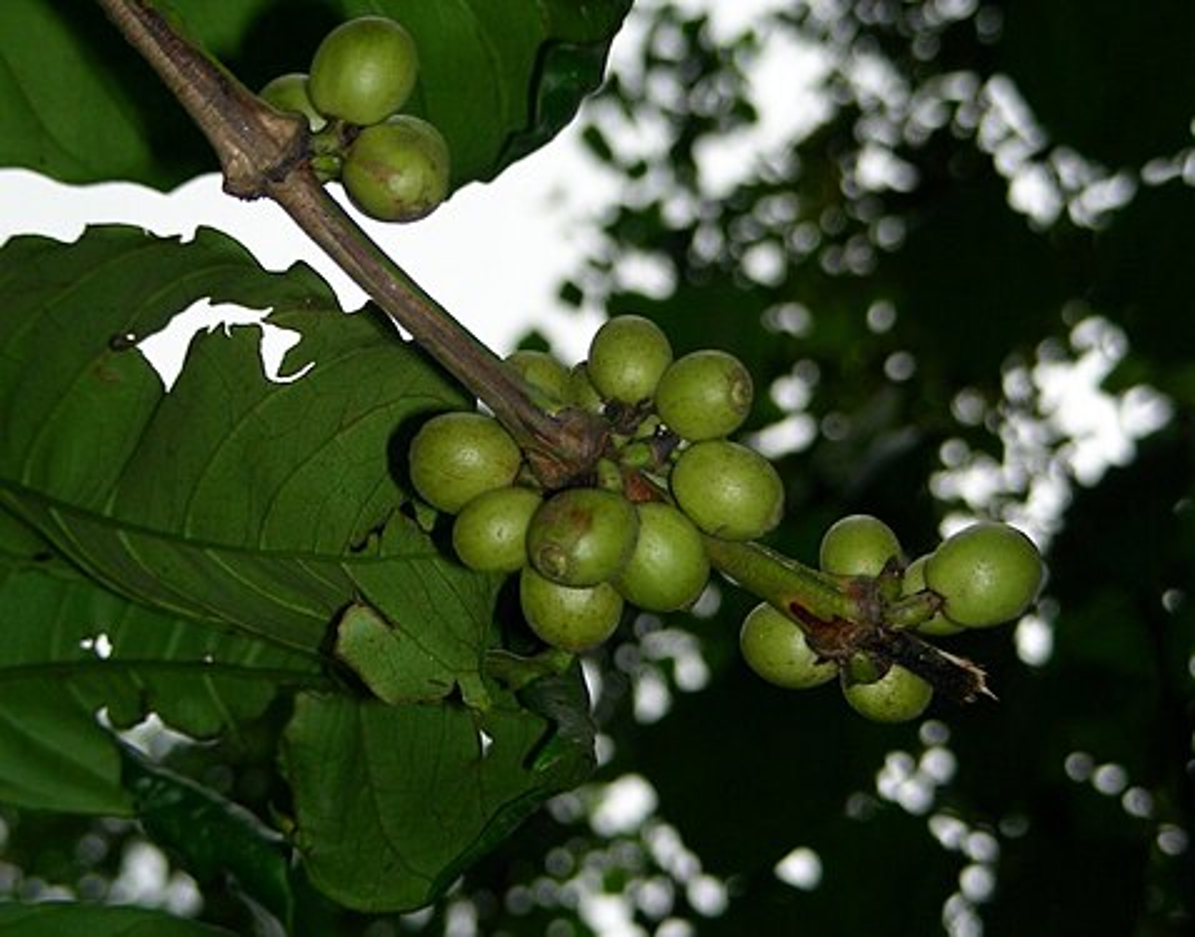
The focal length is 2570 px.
How far is the cluster of green berries at (623, 490) from the unripe coffee cherry at (986, 573)? (Unit: mm) Number only. 46
Could you estimate how far the cluster of green berries at (623, 490) is from the camera? (Unit: mm) Number only. 318
Please verify whether the lens is less than 160mm from pixel (53, 406). (Y/N) N
